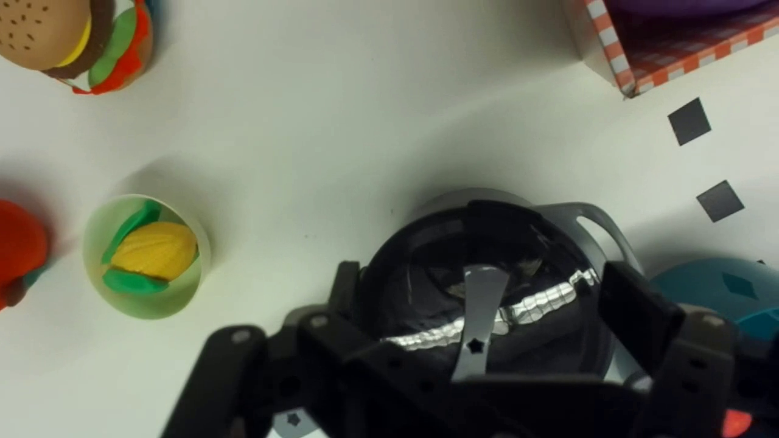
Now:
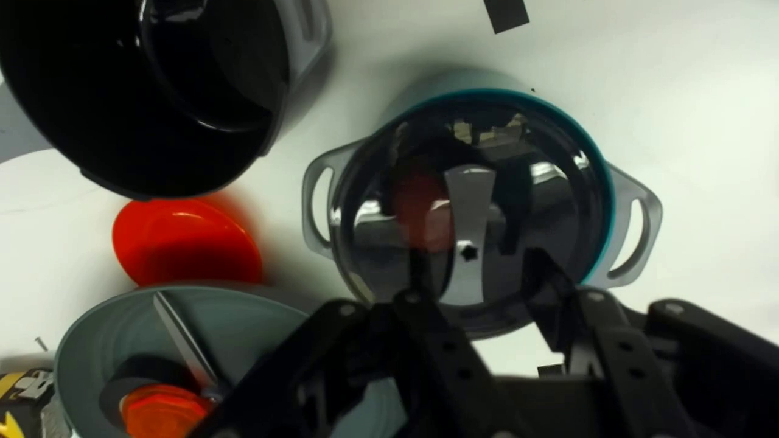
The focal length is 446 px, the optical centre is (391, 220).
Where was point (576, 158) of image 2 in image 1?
moved
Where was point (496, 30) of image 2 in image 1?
[714, 220]
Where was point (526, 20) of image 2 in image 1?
[741, 207]
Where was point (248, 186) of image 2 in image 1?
hidden
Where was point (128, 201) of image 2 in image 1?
hidden
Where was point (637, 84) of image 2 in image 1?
out of view
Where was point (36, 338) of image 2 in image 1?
out of view
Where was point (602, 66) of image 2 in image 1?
out of view
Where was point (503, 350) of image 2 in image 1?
out of view
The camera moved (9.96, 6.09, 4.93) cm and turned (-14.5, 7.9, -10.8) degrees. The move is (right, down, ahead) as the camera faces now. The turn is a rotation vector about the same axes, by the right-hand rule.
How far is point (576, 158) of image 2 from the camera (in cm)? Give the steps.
Same point in image 1: it moved, so can't triangulate
Depth ≈ 16.6 cm
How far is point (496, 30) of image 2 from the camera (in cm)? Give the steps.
Same point in image 1: (714, 220)
Lens distortion: small
Corrected for the turn = (714, 220) rotated by (14.5, -7.9, 10.8) degrees = (637, 162)
Disparity in x = 637 − 496 = 141 px
Pixels from centre = 637 − 391 = 246 px
Depth = (focal length × move right − pixels from centre × move ahead) ÷ disparity = (446 × 9.96 − 246 × 4.93) ÷ 141 = (4442.16 − 1212.78) ÷ 141 = 3229.38 ÷ 141 = 22.9 cm
